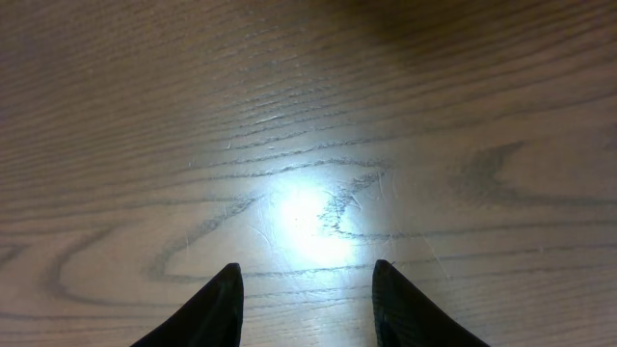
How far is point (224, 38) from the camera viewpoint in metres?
0.171

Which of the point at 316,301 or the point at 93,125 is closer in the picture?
the point at 93,125

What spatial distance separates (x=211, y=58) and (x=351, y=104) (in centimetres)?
8.3

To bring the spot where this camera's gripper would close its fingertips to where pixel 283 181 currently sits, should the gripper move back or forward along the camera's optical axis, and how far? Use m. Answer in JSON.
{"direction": "forward", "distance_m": 0.105}

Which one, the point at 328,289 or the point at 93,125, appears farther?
the point at 328,289

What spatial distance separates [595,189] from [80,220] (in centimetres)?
33.9

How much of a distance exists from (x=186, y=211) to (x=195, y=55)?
103 millimetres

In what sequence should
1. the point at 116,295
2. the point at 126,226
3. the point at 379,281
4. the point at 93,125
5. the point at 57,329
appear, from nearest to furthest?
the point at 379,281, the point at 93,125, the point at 126,226, the point at 116,295, the point at 57,329

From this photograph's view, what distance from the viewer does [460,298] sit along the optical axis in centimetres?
21.9

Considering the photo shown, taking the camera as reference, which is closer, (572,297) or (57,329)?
(572,297)

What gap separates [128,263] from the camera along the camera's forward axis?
0.780ft

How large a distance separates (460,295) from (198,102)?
0.713ft

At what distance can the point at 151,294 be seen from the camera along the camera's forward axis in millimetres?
247

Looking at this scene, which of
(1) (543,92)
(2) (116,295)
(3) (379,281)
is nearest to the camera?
(3) (379,281)

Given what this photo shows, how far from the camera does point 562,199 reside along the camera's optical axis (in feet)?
0.609

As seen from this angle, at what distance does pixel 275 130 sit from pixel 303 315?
0.145 meters

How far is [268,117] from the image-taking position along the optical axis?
185mm

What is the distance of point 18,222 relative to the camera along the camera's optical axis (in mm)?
233

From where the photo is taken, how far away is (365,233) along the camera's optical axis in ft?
0.681

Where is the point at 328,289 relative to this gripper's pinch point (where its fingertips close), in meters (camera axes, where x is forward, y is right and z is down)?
(0.133, 0.017, 0.051)

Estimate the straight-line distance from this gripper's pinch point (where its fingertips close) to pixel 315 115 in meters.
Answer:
0.111

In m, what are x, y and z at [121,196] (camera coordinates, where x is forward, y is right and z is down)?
(0.216, -0.127, 0.017)

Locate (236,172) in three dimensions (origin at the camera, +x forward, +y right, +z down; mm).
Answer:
(200, -44, 0)

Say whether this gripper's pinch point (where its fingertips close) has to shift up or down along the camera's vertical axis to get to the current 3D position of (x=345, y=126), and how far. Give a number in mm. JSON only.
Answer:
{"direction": "up", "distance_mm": 61}

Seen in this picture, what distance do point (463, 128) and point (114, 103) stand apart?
208mm

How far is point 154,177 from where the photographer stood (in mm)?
208

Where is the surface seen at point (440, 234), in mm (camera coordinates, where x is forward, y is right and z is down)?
(202, 87, 41)
